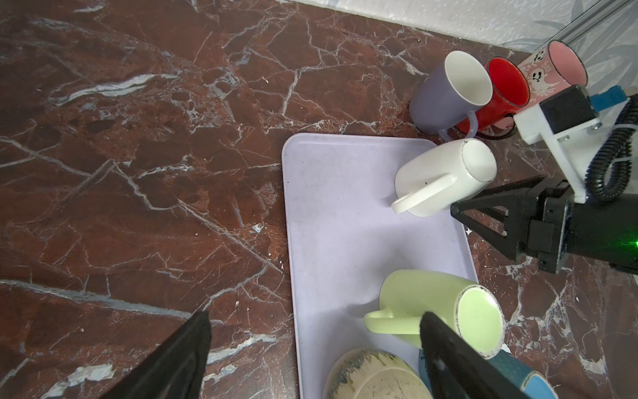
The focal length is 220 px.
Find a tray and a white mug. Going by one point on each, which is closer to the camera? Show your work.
Tray: at (351, 241), depth ≈ 29.6 cm
White mug: at (453, 171), depth ≈ 25.8 cm
Comparison: 25.8 < 29.6
Closer to the camera: white mug
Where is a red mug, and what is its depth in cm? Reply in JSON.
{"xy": [499, 68], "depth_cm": 37.7}
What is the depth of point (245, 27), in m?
0.341
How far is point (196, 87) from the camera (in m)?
0.294
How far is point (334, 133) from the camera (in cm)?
33.7
